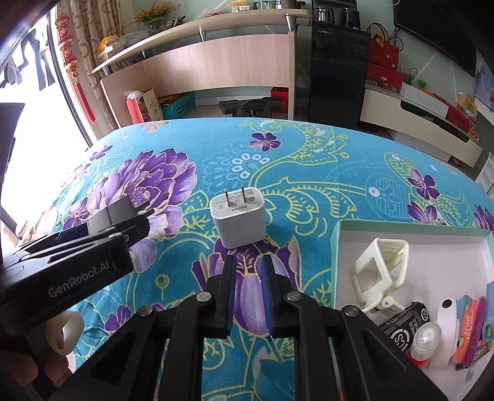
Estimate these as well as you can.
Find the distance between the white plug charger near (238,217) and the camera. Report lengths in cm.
Around 13.3 centimeters.
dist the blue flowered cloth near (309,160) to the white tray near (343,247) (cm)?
Around 11.6 centimeters, point to point.
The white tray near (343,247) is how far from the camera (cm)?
14.8 centimeters, roughly.
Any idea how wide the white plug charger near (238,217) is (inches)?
That'd be about 1.5 inches.
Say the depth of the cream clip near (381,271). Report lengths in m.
0.088 meters.
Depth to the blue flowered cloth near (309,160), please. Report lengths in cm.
Its depth is about 21.6 centimeters.
